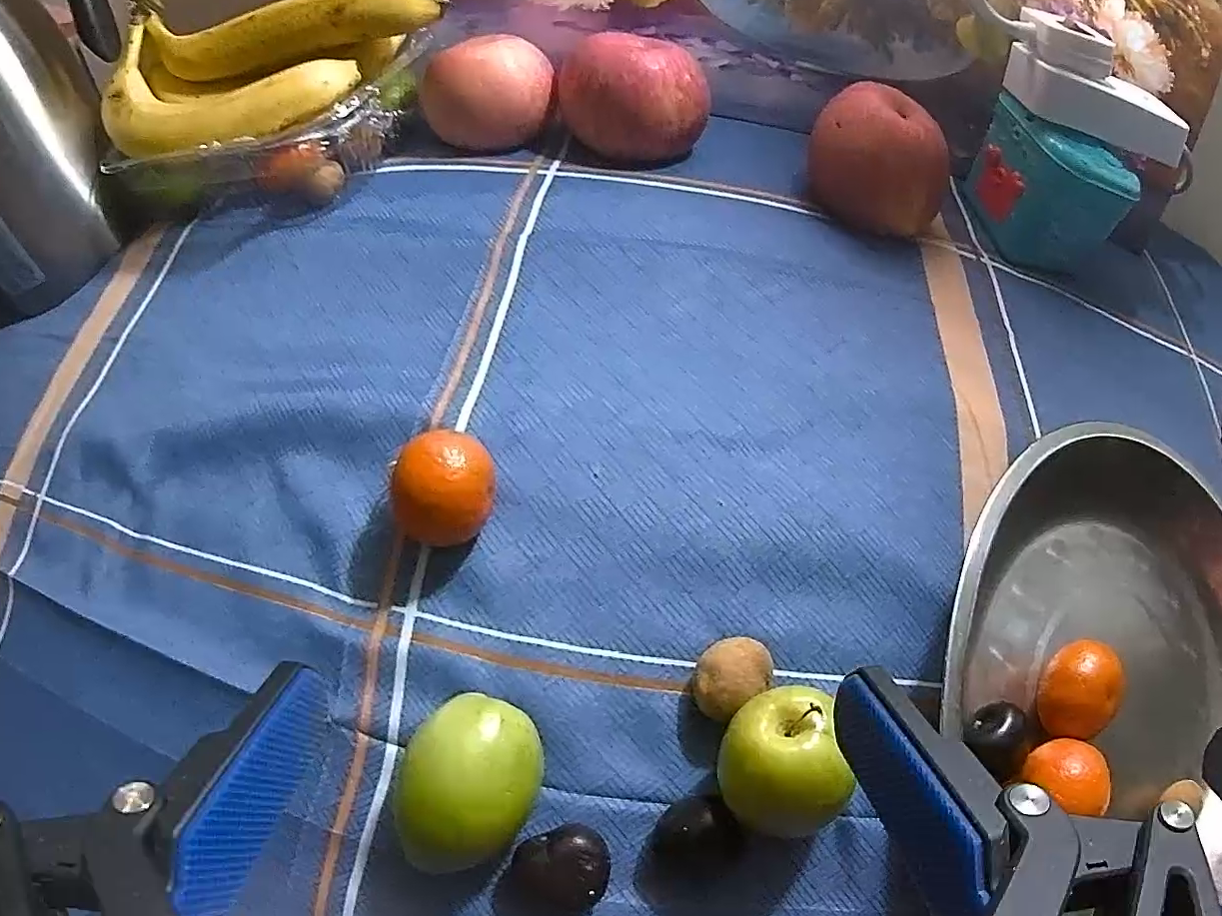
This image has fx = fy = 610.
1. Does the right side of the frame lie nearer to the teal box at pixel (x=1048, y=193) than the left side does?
yes
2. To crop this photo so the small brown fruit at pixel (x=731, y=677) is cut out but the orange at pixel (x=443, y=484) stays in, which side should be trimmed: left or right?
right
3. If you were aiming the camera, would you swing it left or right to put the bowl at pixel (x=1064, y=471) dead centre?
right
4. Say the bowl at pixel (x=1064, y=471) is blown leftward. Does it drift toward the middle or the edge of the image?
the middle
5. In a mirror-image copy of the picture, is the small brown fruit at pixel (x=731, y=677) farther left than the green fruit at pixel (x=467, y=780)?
yes
